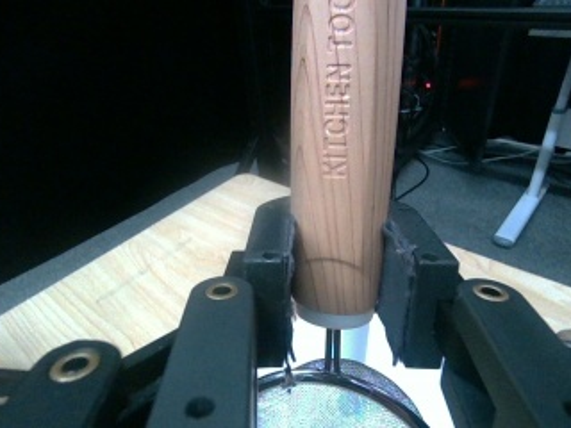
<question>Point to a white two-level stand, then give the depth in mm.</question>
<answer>I can't find the white two-level stand in this picture.</answer>
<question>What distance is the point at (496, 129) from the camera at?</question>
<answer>1915 millimetres, roughly.</answer>
